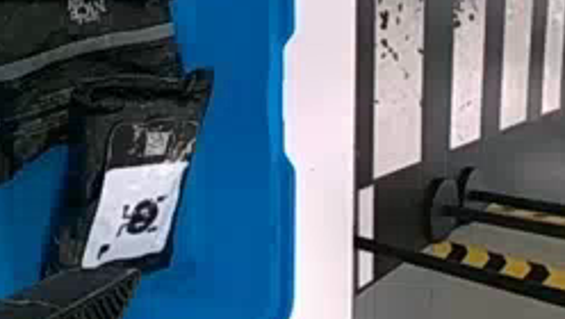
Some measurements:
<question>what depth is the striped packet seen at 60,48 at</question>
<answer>25.4 centimeters</answer>
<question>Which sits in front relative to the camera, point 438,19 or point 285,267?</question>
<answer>point 285,267</answer>
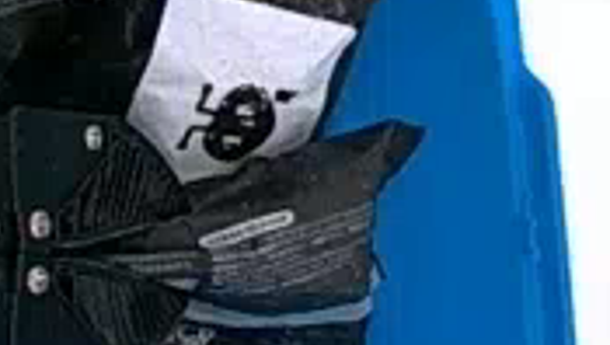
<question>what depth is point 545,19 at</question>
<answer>35.8 centimeters</answer>
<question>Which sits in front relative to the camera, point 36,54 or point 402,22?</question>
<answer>point 36,54</answer>
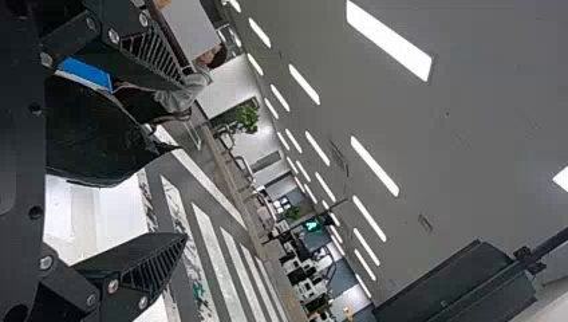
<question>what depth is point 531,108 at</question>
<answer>190.9 centimeters</answer>
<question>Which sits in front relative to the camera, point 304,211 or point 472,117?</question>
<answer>point 472,117</answer>
